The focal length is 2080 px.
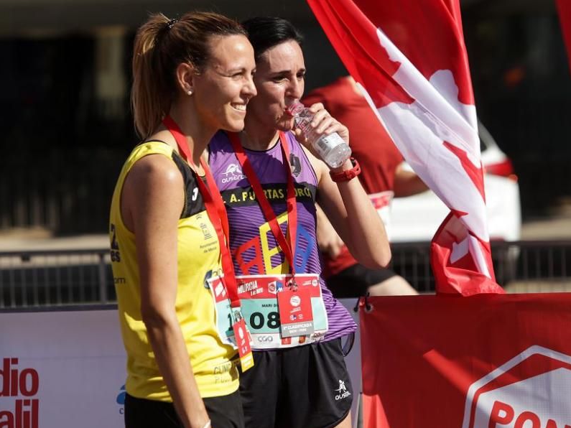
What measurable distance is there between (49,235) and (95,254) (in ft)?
58.7

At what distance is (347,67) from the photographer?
8027mm

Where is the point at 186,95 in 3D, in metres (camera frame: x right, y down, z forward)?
(-0.27, -0.32, 5.70)

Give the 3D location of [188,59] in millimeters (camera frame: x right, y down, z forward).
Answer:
(-263, -419, 5643)

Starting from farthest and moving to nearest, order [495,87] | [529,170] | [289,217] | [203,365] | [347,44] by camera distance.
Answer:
[495,87] > [529,170] > [347,44] > [289,217] > [203,365]

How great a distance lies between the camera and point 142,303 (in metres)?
5.24

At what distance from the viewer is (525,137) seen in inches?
1489

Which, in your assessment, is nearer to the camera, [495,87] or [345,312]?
[345,312]

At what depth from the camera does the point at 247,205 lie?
21.3 ft

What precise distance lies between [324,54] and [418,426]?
29.0 m

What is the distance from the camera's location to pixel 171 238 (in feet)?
17.3

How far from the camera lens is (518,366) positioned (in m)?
8.16

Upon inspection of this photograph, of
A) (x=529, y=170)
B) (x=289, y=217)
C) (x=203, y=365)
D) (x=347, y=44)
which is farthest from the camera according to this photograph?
(x=529, y=170)

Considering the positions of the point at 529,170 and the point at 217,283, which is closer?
the point at 217,283

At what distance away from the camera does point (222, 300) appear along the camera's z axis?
19.1 ft

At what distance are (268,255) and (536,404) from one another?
201 centimetres

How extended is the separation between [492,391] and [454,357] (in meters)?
0.20

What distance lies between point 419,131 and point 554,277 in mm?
6964

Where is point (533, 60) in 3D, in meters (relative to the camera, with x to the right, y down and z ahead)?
(5.16, -3.19, 43.15)

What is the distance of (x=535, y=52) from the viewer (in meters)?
43.2

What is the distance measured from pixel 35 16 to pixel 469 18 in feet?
22.8

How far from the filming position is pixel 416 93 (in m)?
7.85

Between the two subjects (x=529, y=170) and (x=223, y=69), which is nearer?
(x=223, y=69)
